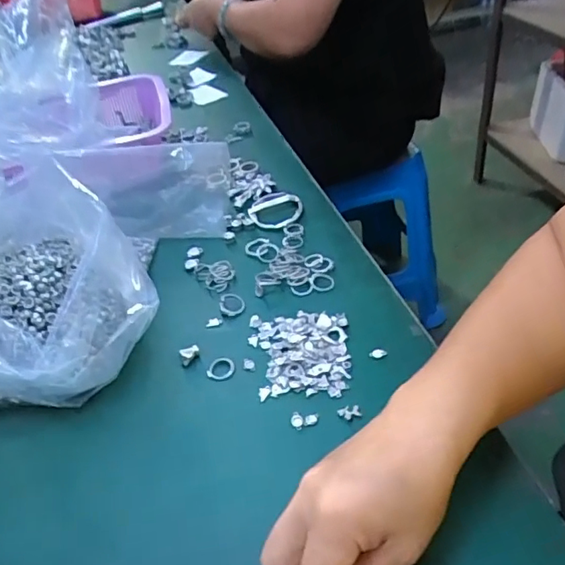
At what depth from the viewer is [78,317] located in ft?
1.354

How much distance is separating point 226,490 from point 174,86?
0.695 meters

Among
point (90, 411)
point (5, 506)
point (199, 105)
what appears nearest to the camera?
point (5, 506)

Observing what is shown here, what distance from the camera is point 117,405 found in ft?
1.325

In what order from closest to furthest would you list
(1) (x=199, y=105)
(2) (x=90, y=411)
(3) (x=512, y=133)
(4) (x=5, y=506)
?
(4) (x=5, y=506) → (2) (x=90, y=411) → (1) (x=199, y=105) → (3) (x=512, y=133)

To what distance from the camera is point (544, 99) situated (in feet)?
4.538

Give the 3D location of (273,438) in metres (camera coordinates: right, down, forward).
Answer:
(-0.006, 0.111, 0.376)

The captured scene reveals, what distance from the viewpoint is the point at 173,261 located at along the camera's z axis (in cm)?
54.4

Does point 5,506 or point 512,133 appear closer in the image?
point 5,506

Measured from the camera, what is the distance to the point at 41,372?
1.274ft

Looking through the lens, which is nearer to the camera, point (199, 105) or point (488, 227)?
point (199, 105)

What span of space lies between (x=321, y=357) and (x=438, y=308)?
959 mm

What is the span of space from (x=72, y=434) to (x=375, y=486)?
240 mm

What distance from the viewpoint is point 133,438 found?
383mm

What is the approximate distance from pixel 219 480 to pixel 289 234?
27.1 cm

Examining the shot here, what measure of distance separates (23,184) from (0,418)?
0.703 feet

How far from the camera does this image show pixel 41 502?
0.357 m

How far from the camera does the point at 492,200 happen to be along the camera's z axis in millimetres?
1579

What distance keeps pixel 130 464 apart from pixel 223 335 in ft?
0.444

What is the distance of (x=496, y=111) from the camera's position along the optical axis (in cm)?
176.3

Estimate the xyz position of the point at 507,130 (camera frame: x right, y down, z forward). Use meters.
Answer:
(0.649, -0.438, 1.520)

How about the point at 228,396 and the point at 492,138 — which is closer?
the point at 228,396

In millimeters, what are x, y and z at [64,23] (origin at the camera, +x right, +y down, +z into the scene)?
(-367, -435, 888)
